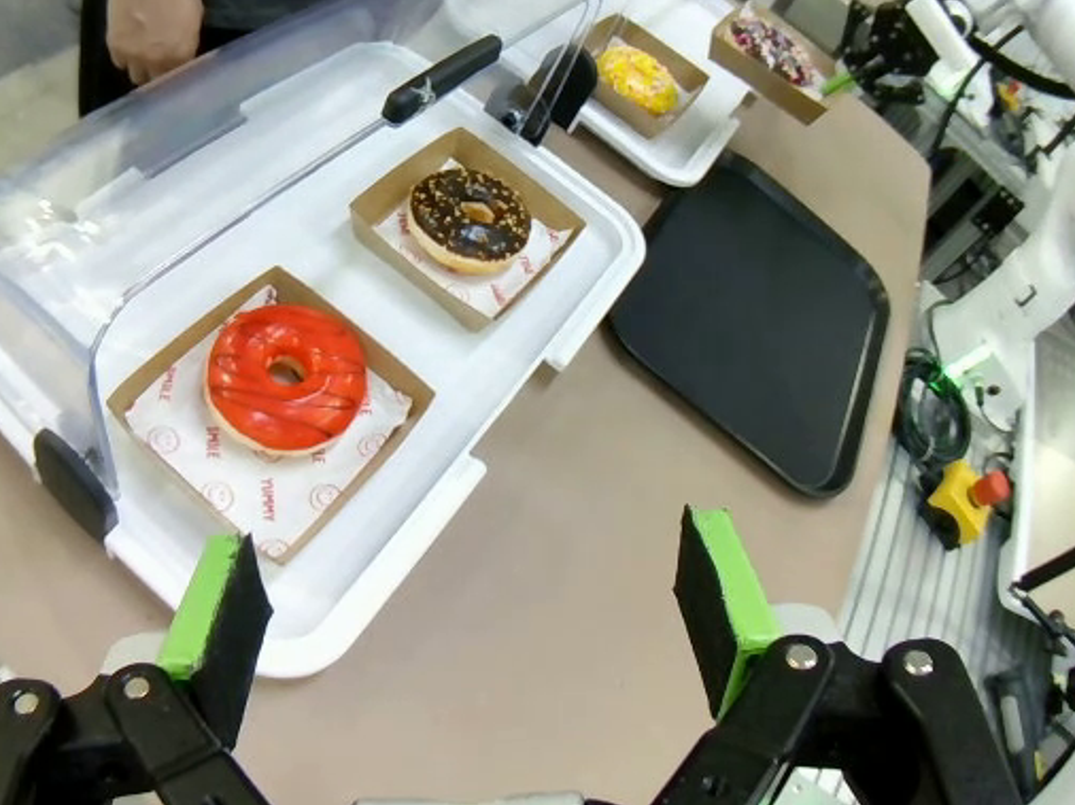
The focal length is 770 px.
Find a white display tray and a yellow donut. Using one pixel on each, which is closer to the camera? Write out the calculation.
White display tray: pixel (345, 574), depth ≈ 40.6 cm
Yellow donut: pixel (627, 69), depth ≈ 74.2 cm
Depths: 40.6 < 74.2
Closer to the camera: white display tray
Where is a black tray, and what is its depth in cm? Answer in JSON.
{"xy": [751, 309], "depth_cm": 64.9}
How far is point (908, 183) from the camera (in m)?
0.913
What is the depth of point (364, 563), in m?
0.412
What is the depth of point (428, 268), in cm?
53.8
